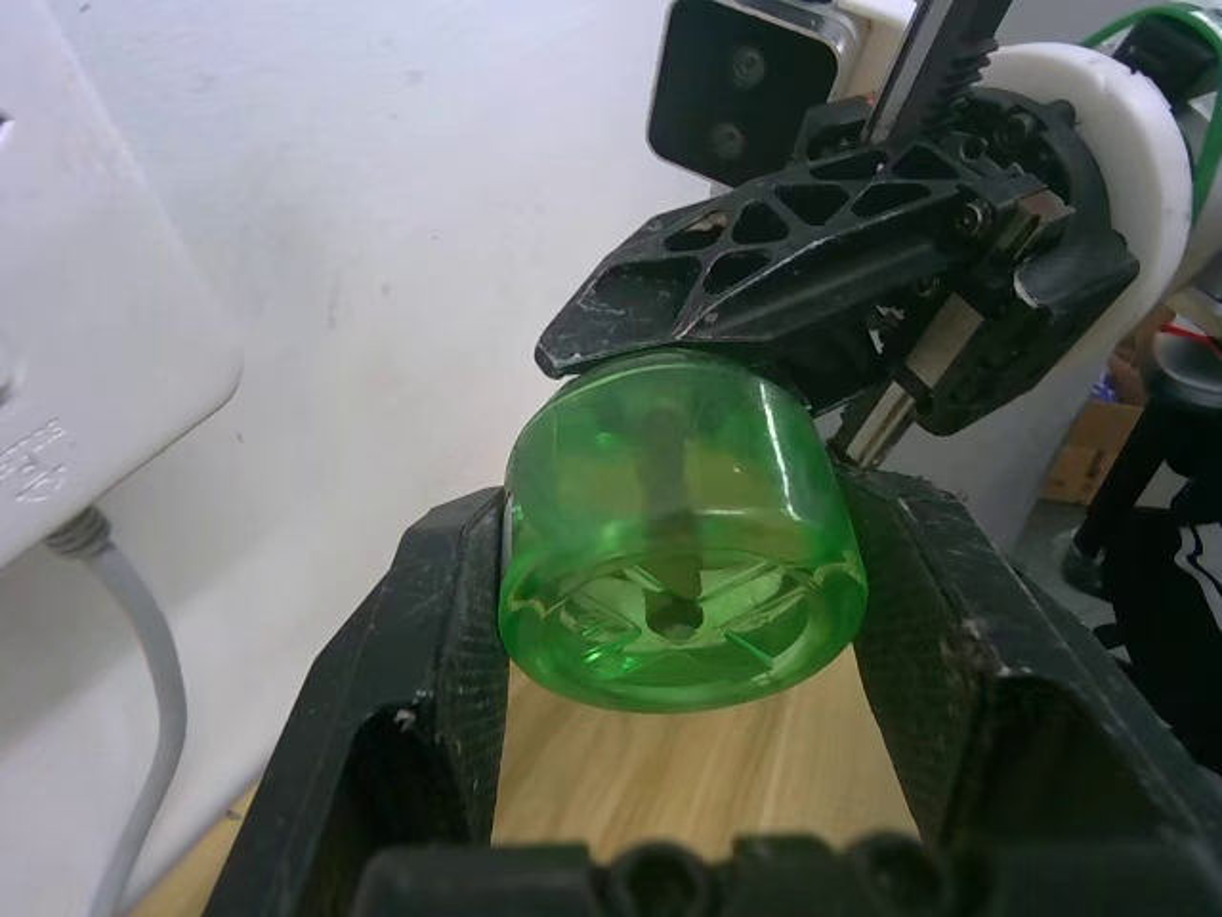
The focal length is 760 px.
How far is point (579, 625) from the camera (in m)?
0.086
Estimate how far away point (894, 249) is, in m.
0.115
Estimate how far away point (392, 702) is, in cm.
6.2
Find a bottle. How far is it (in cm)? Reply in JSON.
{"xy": [684, 574], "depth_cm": 8.1}
